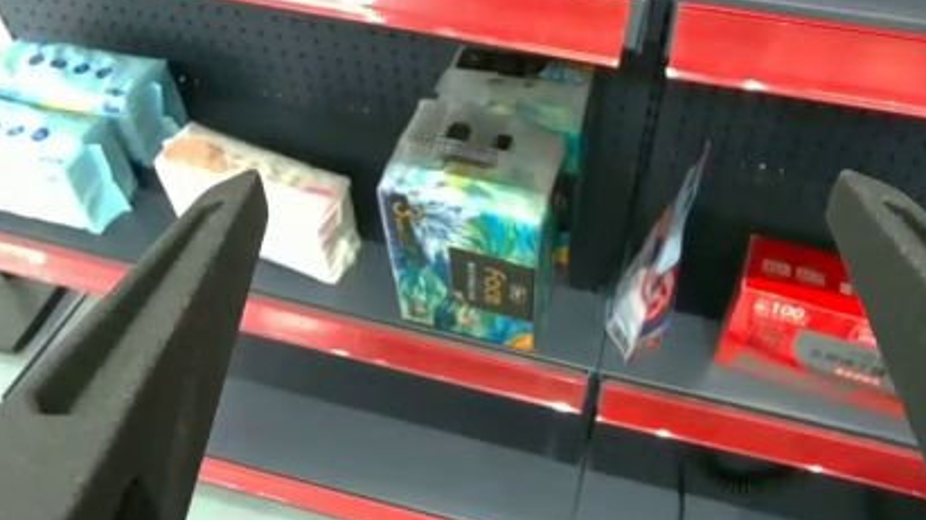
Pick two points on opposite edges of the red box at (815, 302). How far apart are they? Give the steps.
Real size ≈ 10.4 cm
Endpoints: (804, 371), (824, 253)
Size in the image = √((824 - 804)² + (371 - 253)²) = 120 px
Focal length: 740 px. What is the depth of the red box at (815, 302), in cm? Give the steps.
Depth = focal length · real size / size in the image = 740 · 10.4 / 120 = 64.1 cm
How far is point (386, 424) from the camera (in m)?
1.062
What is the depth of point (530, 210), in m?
0.552
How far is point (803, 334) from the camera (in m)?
0.609
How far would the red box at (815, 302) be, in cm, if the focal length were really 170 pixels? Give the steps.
Depth = focal length · real size / size in the image = 170 · 10.4 / 120 = 14.7 cm
